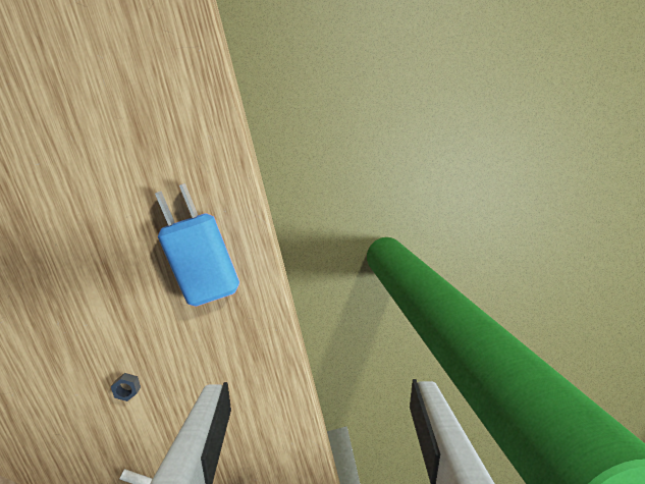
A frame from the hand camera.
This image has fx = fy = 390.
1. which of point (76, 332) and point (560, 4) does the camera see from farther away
Point (560, 4).
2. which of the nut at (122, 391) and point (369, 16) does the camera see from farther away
Point (369, 16).
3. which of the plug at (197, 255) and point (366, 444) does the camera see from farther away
Point (366, 444).
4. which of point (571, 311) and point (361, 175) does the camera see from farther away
Point (571, 311).
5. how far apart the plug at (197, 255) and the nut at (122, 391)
9.9 centimetres.
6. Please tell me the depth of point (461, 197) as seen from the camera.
89.9 centimetres.
